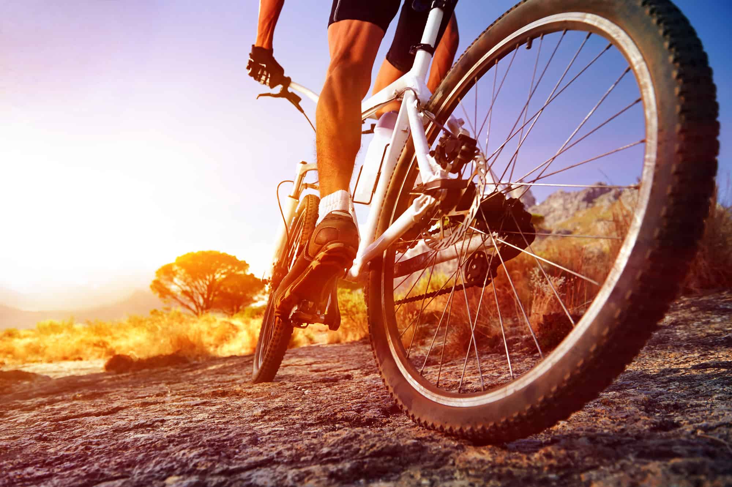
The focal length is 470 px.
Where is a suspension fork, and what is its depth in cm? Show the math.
Pixel: (290, 210)
Opposite edges: (266, 278), (307, 162)
Span in the image = sqrt((307 - 266)^2 + (278 - 162)^2) = 123 px
Real span: about 37.8 cm
Distance = focal length * real span / span in the image = 470 * 37.8 / 123 = 144.4 cm
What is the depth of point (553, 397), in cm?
56.3
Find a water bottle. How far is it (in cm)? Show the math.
Pixel: (374, 157)
Opposite edges: (358, 202), (390, 112)
Span in the image = sqrt((390 - 358)^2 + (202 - 112)^2) = 96 px
Real span: about 22.6 cm
Distance = focal length * real span / span in the image = 470 * 22.6 / 96 = 110.6 cm
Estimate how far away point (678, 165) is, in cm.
53.1
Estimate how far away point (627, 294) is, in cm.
53.5
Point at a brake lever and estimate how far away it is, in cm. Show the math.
Pixel: (285, 95)
Opposite edges: (260, 93), (299, 100)
Span in the image = sqrt((299 - 260)^2 + (100 - 93)^2) = 40 px
Real span: about 12.1 cm
Distance = focal length * real span / span in the image = 470 * 12.1 / 40 = 142.2 cm
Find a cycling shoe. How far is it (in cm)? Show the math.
Pixel: (319, 264)
Opposite edges: (281, 316), (351, 218)
Span in the image = sqrt((351 - 281)^2 + (316 - 218)^2) = 120 px
Real span: about 23.7 cm
Distance = focal length * real span / span in the image = 470 * 23.7 / 120 = 92.8 cm
